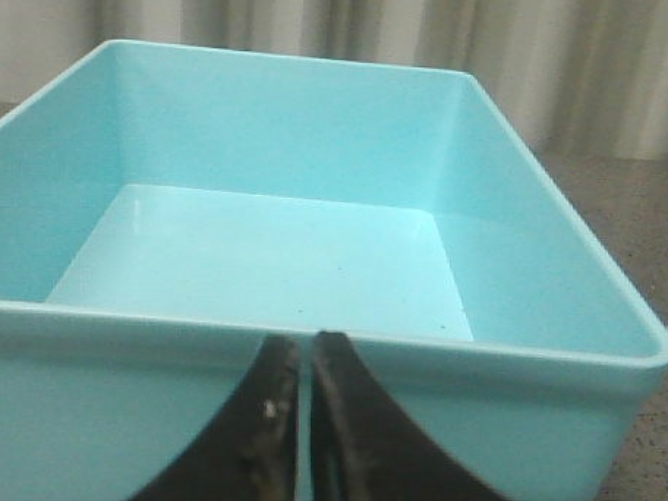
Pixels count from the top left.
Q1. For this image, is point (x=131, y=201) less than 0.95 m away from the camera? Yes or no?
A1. yes

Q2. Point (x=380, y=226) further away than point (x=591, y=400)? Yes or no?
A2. yes

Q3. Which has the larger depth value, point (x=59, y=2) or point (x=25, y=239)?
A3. point (x=59, y=2)

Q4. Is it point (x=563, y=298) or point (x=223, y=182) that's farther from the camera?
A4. point (x=223, y=182)

